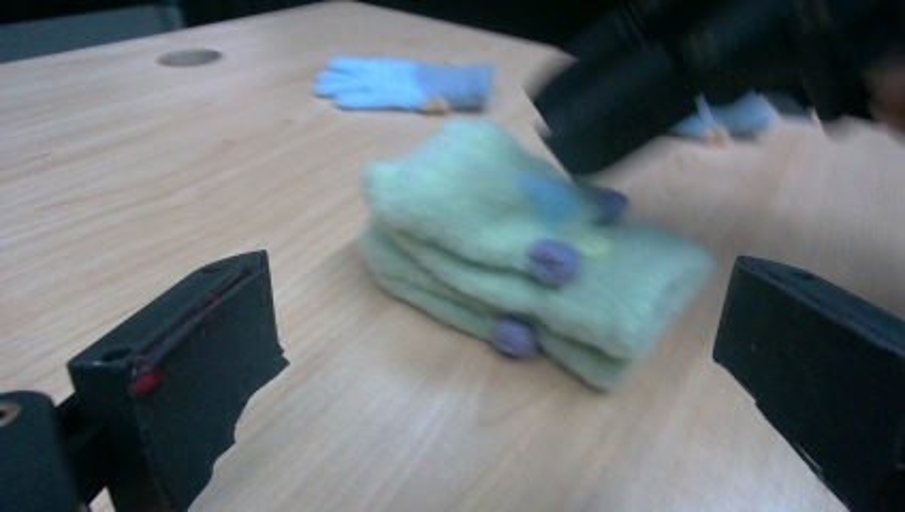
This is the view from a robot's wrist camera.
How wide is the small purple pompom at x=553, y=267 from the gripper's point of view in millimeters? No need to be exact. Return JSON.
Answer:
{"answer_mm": 15}
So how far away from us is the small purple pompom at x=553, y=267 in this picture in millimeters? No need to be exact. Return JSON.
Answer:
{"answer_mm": 144}
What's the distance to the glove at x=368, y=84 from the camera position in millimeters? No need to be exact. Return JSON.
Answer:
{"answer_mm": 334}
